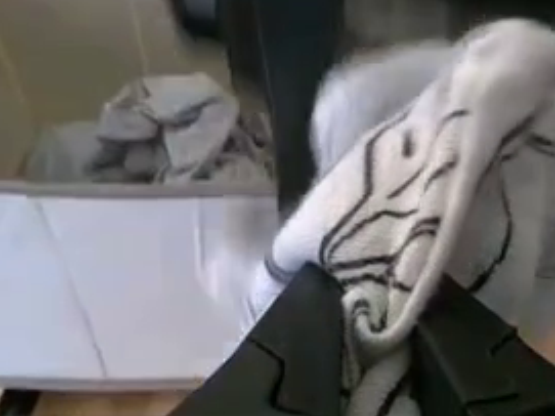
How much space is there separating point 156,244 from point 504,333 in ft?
1.09

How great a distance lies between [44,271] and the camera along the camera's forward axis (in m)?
0.42

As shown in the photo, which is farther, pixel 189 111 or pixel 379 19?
pixel 189 111

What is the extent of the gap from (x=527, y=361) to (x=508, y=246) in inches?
1.35

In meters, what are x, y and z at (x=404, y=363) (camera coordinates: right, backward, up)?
(0.014, -0.074, -0.017)

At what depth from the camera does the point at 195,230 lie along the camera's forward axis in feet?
1.25

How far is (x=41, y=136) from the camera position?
0.64 m

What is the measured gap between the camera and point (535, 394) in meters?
0.06

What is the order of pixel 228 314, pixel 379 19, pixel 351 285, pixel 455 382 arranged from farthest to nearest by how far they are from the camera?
pixel 228 314 → pixel 379 19 → pixel 351 285 → pixel 455 382

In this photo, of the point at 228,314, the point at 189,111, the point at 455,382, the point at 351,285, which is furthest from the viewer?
the point at 189,111

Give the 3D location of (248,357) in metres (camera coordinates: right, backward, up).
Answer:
(-0.003, -0.072, -0.016)

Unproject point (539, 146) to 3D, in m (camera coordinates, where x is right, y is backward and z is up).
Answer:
(0.041, -0.102, 0.010)

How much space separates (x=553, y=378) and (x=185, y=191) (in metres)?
0.31

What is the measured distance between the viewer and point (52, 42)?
61.0 cm

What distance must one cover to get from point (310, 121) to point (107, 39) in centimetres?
50.5

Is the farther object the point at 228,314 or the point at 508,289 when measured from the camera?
the point at 228,314

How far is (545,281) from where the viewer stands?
108 mm

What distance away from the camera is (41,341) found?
1.562 ft

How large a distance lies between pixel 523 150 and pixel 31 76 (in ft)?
1.99

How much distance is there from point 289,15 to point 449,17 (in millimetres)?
42

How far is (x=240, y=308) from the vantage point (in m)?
0.43

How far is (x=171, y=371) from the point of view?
0.49 m

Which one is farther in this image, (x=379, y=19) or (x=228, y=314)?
(x=228, y=314)
